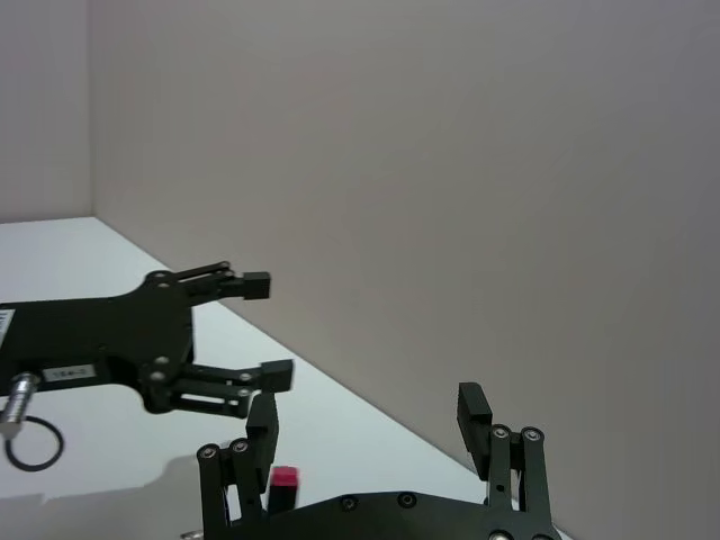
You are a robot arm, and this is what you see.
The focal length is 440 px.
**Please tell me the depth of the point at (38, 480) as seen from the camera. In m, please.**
0.35 metres

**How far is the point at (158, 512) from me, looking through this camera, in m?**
0.34 metres

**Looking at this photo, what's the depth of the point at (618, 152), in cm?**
30 centimetres

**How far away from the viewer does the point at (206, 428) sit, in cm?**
41 centimetres

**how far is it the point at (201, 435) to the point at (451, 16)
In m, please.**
0.42 metres

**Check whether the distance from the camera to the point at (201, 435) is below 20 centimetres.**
No

